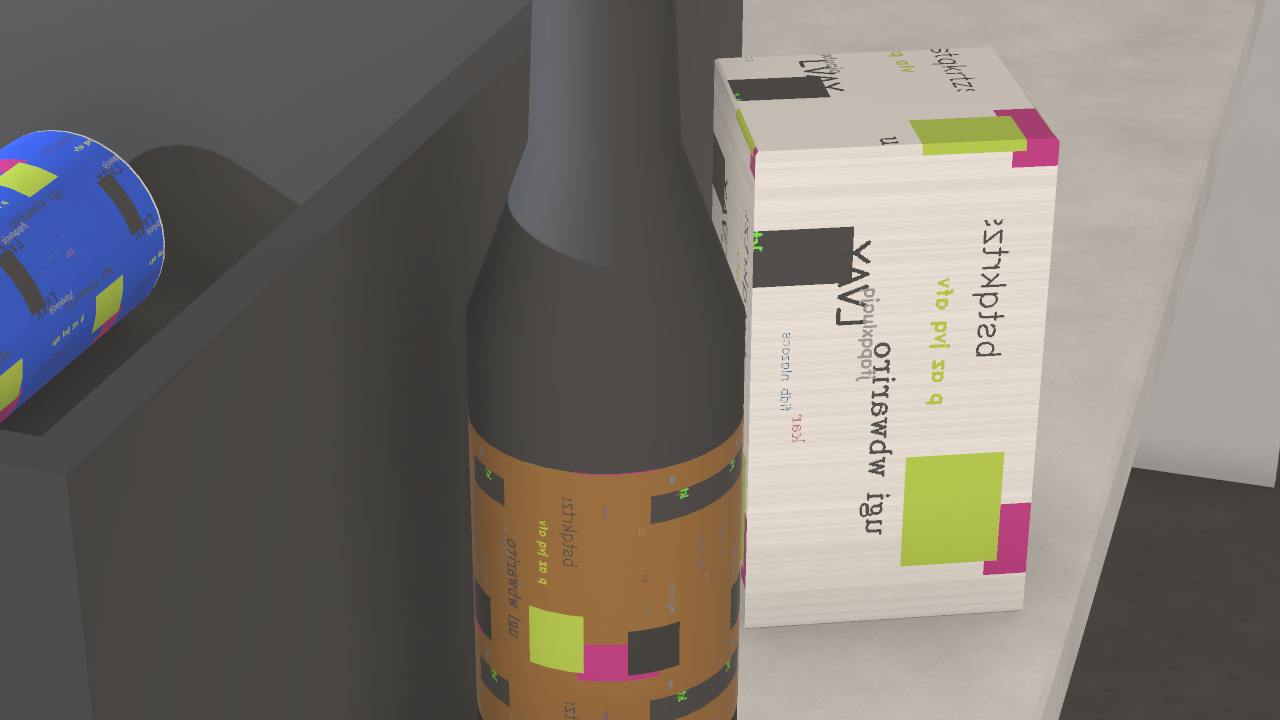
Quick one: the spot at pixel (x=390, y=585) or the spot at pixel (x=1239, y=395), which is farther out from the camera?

The spot at pixel (x=1239, y=395)

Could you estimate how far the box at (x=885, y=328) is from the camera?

66.8cm

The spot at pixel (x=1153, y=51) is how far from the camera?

110.6cm

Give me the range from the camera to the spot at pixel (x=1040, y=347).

67.6cm

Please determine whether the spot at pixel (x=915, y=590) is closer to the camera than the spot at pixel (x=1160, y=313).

Yep

